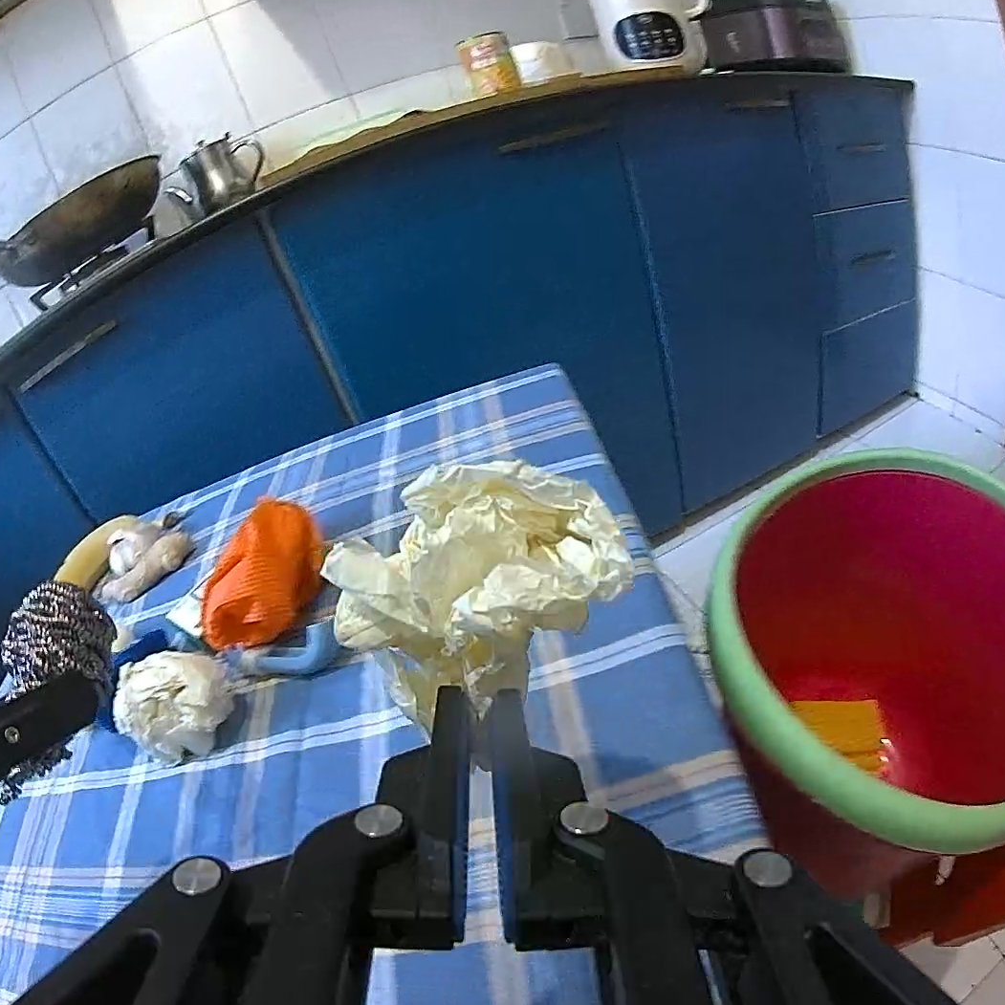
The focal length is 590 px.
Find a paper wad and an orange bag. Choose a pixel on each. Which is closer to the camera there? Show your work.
Paper wad: at (506, 548), depth ≈ 12.1 cm
Orange bag: at (267, 578), depth ≈ 30.0 cm
Comparison: 12.1 < 30.0
Closer: paper wad
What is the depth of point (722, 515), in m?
1.06
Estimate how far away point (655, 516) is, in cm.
101.2
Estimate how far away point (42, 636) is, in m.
0.16
